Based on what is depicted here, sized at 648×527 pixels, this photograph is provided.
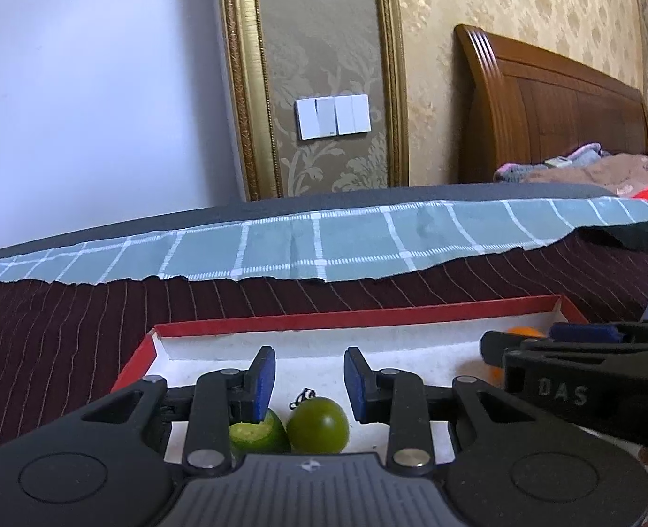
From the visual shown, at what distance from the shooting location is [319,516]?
45mm

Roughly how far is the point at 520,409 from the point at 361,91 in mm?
794

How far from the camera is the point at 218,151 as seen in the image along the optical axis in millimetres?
766

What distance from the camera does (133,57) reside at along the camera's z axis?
0.59 meters

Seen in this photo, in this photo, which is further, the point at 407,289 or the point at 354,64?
the point at 354,64

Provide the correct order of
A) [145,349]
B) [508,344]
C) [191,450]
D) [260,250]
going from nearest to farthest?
1. [191,450]
2. [508,344]
3. [145,349]
4. [260,250]

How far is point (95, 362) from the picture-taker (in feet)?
0.80

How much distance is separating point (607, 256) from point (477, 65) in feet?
2.31

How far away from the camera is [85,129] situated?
0.62m

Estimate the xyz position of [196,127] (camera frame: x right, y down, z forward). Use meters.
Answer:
(-0.288, -0.311, 0.722)

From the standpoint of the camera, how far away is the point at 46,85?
1.734ft

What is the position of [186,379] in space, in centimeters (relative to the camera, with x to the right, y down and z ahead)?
(-9.6, 8.2, 22.6)

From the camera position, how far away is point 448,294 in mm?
297

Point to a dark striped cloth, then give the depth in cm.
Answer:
(55, 324), 28.5 cm

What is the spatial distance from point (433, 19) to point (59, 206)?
3.554 ft

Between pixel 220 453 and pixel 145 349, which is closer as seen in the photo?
pixel 220 453

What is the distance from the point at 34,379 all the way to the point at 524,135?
1.20 m

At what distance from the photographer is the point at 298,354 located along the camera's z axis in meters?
0.24
